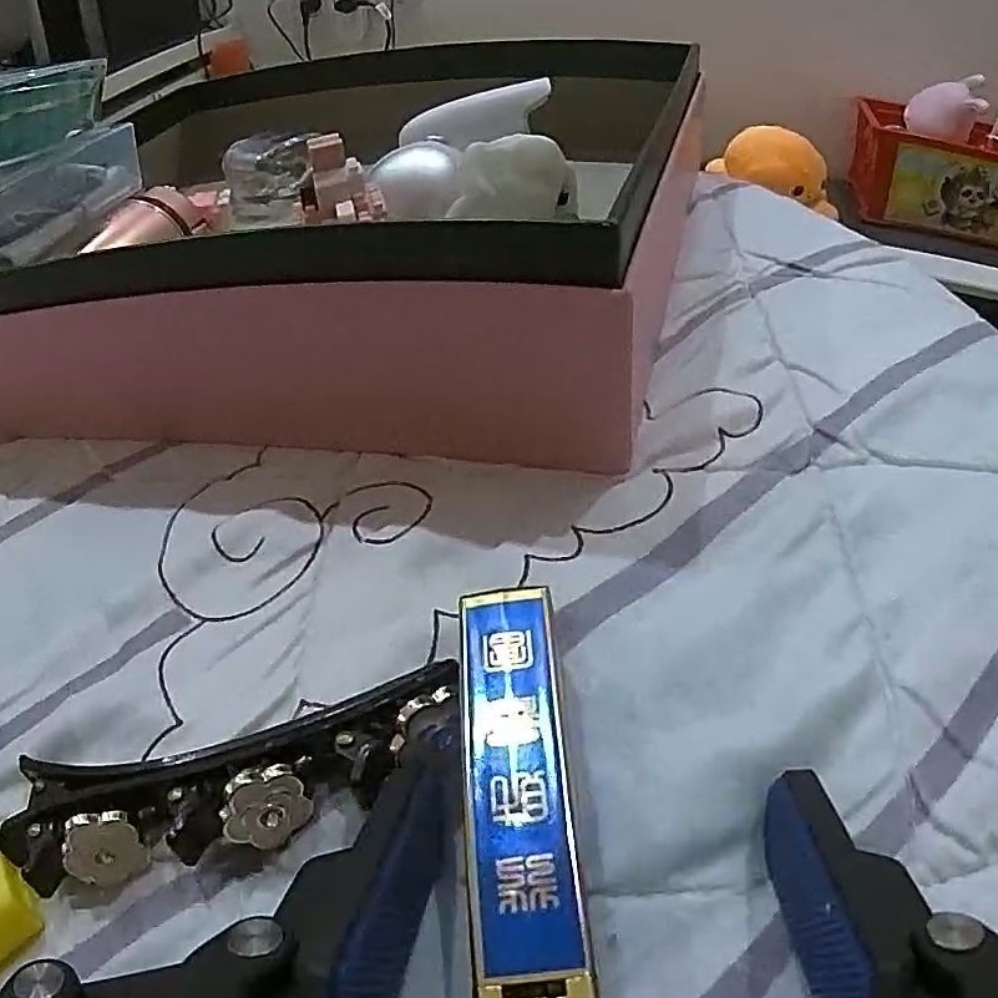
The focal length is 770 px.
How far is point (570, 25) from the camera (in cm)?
99.7
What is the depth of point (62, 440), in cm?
19.0
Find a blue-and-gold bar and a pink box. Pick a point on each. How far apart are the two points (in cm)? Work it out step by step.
Blue-and-gold bar: pixel (525, 841), depth ≈ 10.2 cm
Pink box: pixel (266, 365), depth ≈ 16.2 cm
Gap across the image ≈ 11.0 cm
Depth gap = 16.2 - 10.2 = 6.0 cm
Total distance = √(gap across the image² + depth gap²) = √(11.0² + 6.0²) = 12.5 cm
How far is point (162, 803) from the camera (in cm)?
11.0
